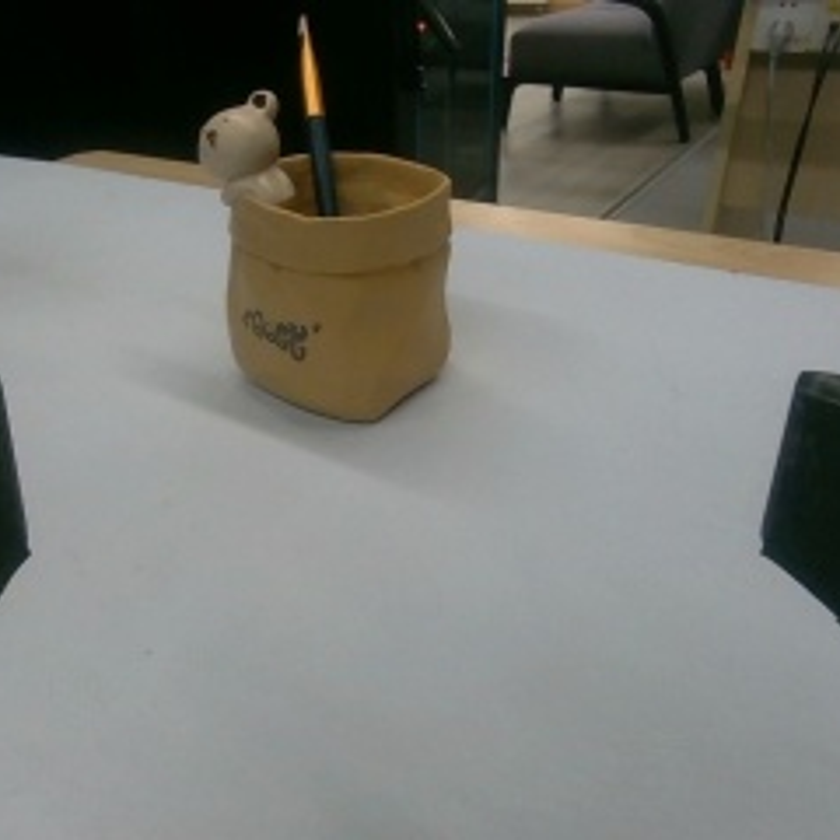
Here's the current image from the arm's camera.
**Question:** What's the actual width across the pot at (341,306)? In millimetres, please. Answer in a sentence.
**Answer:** The real width of the pot at (341,306) is roughly 78 millimetres.

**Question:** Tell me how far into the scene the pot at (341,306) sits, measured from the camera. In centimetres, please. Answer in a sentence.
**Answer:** From the lens, the pot at (341,306) is about 25.0 centimetres away.

